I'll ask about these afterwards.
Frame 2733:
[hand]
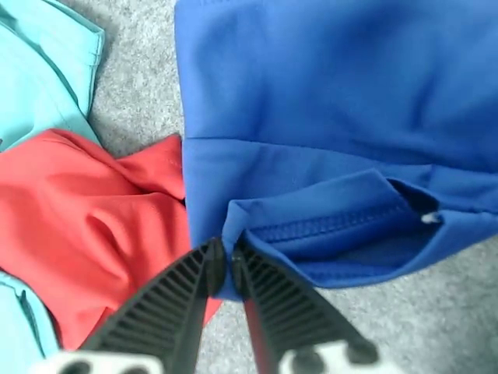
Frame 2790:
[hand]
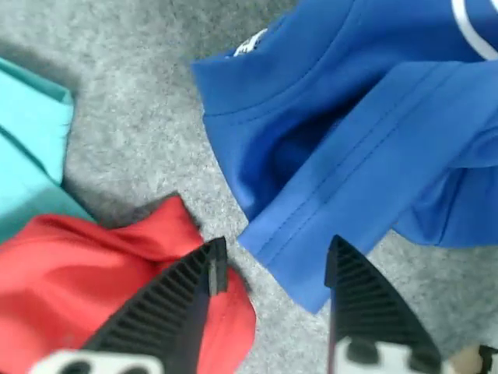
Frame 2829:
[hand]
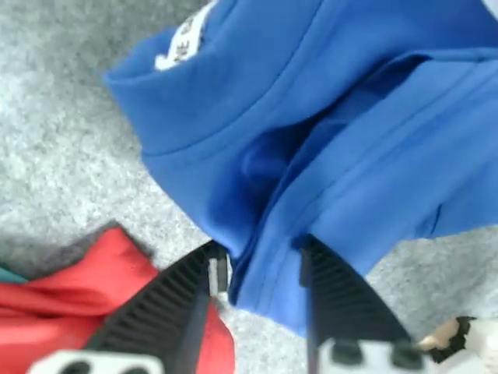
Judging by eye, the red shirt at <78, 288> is 13.7 cm from the camera.
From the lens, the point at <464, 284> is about 20.5 cm away.
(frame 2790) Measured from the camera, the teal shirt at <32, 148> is 17.6 cm away.
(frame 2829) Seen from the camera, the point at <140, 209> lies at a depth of 14.5 cm.
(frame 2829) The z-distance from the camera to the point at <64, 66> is 11.4 cm.
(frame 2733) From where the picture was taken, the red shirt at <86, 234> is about 15.4 cm away.
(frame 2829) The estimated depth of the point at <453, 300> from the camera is 21.1 cm.
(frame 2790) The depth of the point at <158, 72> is 16.9 cm.
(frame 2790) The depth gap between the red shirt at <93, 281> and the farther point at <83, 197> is 2.7 cm.
